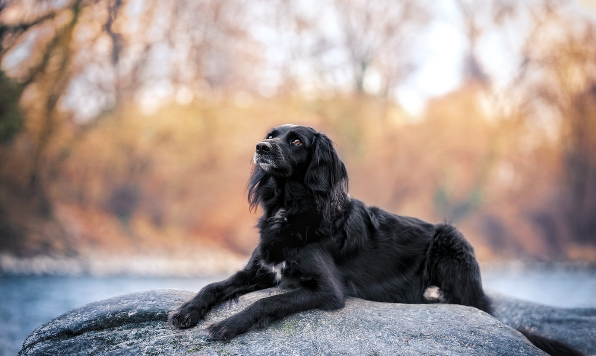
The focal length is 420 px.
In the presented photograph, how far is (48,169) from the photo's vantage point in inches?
631

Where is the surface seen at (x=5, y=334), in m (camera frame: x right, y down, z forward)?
(-4.51, 2.41, 6.53)

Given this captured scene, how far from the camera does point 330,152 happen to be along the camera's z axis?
367cm

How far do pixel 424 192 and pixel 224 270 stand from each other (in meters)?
11.6

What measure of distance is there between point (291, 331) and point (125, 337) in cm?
121

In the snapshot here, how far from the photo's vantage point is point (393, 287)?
3785mm

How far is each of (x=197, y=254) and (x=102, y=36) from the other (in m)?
9.11

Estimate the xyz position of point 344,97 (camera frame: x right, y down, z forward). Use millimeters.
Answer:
(2394, -4153, 21906)

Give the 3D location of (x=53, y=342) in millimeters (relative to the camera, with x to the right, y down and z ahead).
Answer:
(-1780, 1203, 3094)

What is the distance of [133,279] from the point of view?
41.5ft

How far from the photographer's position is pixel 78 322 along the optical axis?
3230 mm

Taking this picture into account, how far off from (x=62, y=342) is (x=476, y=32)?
23956 millimetres

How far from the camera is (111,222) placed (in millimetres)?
17031

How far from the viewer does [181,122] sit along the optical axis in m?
19.7

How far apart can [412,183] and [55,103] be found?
1662 centimetres

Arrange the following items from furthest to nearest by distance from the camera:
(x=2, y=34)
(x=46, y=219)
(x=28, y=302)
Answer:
1. (x=46, y=219)
2. (x=2, y=34)
3. (x=28, y=302)

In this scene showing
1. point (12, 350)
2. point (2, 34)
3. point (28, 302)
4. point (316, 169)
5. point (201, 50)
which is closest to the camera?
point (316, 169)

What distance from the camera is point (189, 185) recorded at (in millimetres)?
19484

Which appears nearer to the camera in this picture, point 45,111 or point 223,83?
point 45,111

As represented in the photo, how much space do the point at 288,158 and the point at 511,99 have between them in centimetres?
2222

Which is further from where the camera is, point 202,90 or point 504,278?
point 202,90

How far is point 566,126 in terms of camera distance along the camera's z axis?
73.2 feet
